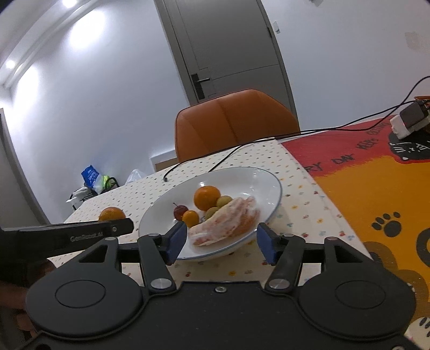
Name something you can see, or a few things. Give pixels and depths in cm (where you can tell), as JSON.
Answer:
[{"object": "white adapter", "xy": [408, 121]}, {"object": "small yellow fruit", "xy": [191, 217], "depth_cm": 28.1}, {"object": "plate", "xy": [266, 179], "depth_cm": 29.1}]

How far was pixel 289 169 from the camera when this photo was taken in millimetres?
360

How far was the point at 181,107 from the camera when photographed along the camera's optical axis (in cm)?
165.8

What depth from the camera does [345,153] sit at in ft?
1.170

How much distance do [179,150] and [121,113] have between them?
4.549ft

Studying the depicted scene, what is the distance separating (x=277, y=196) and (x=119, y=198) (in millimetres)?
461

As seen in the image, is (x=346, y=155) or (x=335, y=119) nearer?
(x=346, y=155)

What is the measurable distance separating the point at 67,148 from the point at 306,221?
7.949ft

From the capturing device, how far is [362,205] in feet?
0.713

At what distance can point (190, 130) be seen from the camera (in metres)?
0.672

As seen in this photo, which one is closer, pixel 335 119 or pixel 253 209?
pixel 253 209

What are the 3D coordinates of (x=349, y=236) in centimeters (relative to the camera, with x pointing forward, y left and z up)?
(17.6, -13.7, -6.2)

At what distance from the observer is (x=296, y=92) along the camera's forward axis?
1.490 meters

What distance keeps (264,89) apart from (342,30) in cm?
101.7

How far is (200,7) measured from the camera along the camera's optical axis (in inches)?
50.32

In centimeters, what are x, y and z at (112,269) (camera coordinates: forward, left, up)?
(5.9, 3.9, -3.3)

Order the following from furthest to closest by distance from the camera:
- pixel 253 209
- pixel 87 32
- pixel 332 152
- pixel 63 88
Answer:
pixel 63 88 → pixel 87 32 → pixel 332 152 → pixel 253 209

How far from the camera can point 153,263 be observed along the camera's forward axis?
0.069 metres
